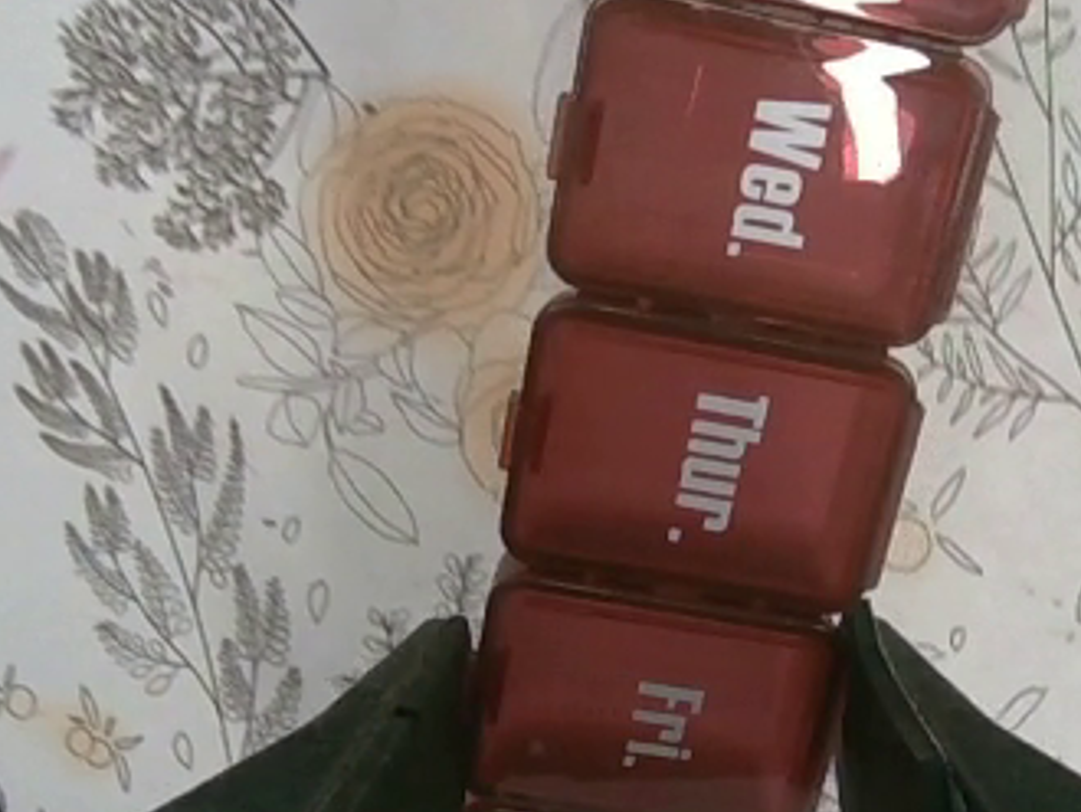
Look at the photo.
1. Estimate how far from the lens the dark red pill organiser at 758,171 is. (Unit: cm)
roughly 11.9cm
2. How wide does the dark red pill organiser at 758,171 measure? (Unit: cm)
roughly 2.6cm
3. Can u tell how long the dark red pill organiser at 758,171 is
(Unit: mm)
roughly 40mm
